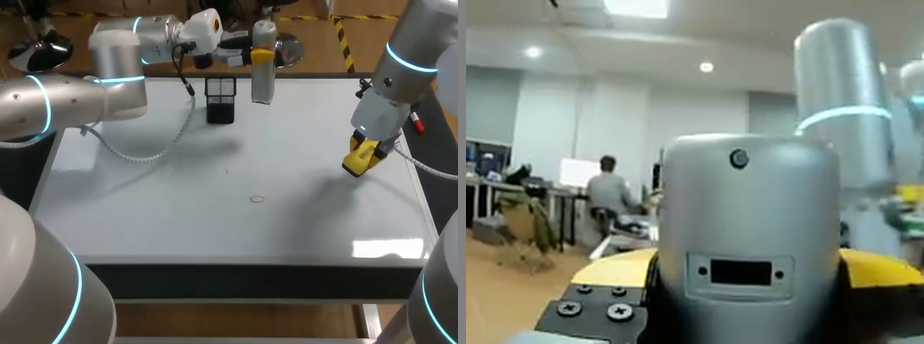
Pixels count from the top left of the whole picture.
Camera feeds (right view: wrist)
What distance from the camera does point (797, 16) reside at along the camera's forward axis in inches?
119.46

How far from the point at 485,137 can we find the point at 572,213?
1.780 m

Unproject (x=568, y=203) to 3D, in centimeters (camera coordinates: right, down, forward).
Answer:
(-170.7, 46.8, 459.3)

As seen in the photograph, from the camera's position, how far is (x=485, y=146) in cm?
467.1

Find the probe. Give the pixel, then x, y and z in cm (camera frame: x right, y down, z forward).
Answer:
[747,308], at (1.1, 3.2, 7.9)

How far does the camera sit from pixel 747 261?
79 millimetres

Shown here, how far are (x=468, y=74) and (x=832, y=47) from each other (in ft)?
19.427

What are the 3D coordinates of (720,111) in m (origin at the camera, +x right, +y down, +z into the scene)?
(0.356, -0.843, 4.852)

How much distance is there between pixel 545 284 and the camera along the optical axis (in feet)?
9.540

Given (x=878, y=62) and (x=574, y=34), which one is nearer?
(x=878, y=62)

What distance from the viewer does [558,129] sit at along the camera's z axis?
4.699 m

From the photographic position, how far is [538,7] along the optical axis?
10.246 feet

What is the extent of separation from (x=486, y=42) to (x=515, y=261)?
2.786m

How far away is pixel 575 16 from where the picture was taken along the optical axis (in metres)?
3.319

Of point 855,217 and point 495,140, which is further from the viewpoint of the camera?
point 495,140

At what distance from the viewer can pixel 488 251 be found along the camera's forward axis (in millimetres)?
3494

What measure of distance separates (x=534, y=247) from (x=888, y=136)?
4052mm

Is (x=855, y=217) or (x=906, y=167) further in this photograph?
(x=906, y=167)
